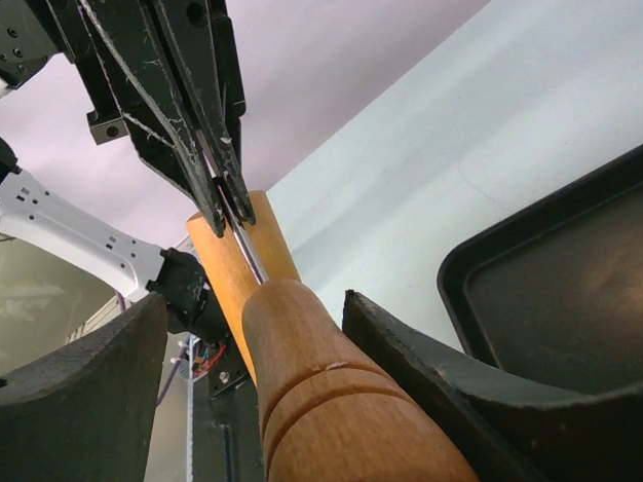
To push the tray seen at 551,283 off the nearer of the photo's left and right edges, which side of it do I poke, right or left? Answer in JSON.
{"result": "left"}
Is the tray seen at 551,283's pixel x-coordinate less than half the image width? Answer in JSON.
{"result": "no"}
